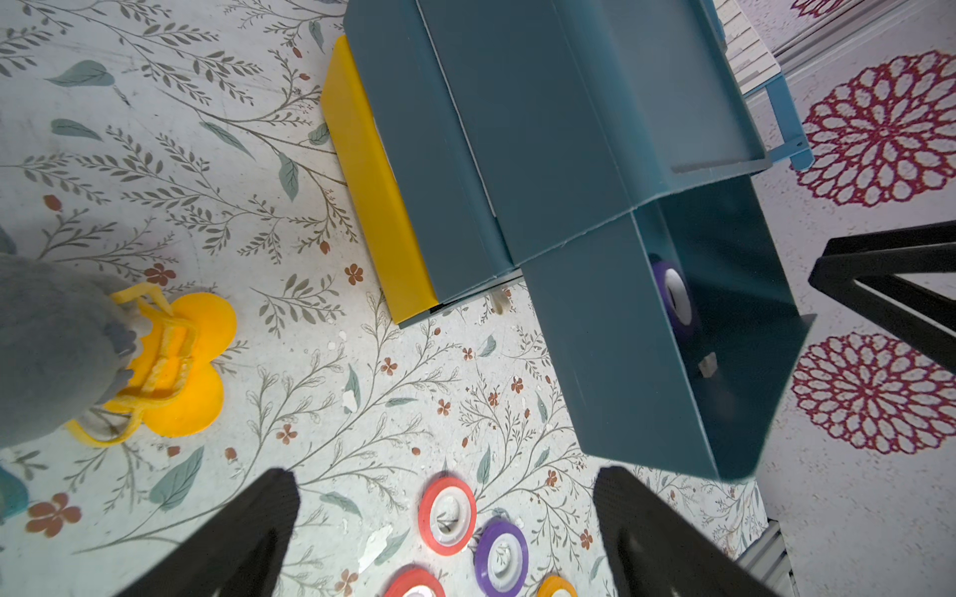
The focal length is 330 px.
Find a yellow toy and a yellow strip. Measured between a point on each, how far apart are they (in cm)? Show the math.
Yellow toy: at (171, 396), depth ≈ 19.4 cm
Yellow strip: at (373, 187), depth ≈ 25.4 cm
Difference across the image ≈ 16.7 cm
Depth difference = 25.4 - 19.4 = 6.0 cm
Total distance = √(difference across the image² + depth difference²) = √(16.7² + 6.0²) = 17.7 cm
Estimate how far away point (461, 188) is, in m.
0.180
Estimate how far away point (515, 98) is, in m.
0.145
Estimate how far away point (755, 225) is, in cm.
23.3
